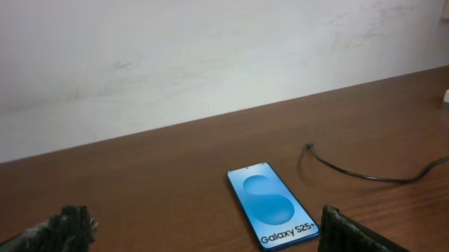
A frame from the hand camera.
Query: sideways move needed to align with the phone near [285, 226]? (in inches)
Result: 3.7 in right
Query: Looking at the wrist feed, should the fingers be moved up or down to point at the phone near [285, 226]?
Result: Down
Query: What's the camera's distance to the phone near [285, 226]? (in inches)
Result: Approx. 11.7 in
